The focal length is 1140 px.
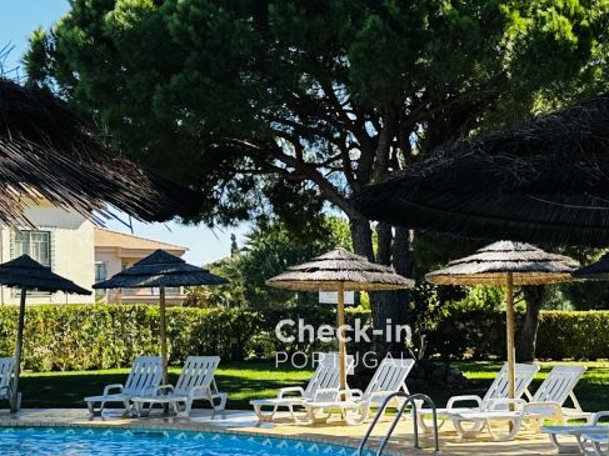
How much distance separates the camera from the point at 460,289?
90.0 ft

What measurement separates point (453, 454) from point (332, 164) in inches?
410

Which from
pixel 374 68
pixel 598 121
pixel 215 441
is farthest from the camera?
pixel 374 68

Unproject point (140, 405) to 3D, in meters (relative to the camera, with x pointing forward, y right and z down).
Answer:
(17.33, -2.50, 2.72)

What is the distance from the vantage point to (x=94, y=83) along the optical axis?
20714 mm

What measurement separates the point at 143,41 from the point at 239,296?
2219 cm

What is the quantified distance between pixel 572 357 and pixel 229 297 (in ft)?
52.1

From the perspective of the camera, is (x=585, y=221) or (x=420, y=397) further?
(x=420, y=397)

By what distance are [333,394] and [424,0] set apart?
7.12m

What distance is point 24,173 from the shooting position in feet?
9.18

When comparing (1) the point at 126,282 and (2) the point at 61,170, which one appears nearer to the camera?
(2) the point at 61,170

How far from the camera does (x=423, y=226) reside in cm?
468

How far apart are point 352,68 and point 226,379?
25.4 ft

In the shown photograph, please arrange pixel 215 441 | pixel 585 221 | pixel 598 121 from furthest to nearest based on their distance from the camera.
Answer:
pixel 215 441 > pixel 585 221 > pixel 598 121

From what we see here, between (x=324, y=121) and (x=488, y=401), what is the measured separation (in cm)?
845

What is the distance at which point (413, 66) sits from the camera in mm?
19359

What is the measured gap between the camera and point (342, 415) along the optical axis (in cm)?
1676

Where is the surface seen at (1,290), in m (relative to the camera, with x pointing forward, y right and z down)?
(29.32, -7.74, 1.62)

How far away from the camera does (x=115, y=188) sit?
3022 mm

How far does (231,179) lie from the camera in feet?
76.2

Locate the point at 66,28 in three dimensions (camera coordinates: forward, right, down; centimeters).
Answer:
(2141, -435, -364)

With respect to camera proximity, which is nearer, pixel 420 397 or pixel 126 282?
pixel 420 397

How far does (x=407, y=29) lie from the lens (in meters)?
19.4
